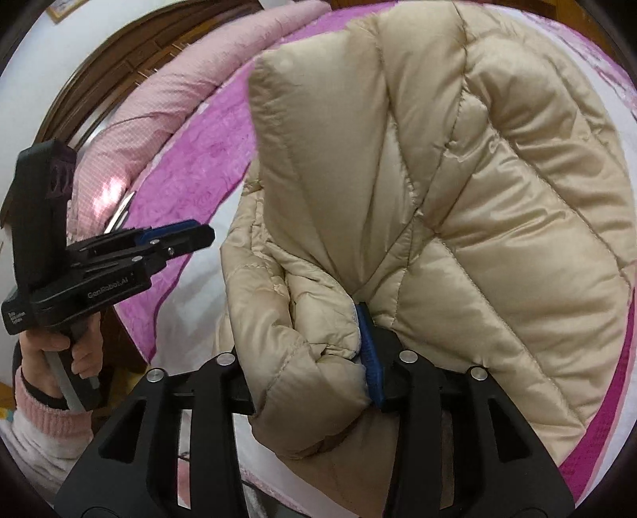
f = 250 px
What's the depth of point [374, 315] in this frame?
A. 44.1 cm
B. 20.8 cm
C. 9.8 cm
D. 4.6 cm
C
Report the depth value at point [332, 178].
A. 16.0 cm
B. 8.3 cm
B
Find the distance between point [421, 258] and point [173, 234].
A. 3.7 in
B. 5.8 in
B
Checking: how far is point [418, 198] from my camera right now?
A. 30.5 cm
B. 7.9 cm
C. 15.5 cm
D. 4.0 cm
B
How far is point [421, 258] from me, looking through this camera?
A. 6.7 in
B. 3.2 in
B
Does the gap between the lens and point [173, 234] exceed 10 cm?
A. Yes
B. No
A
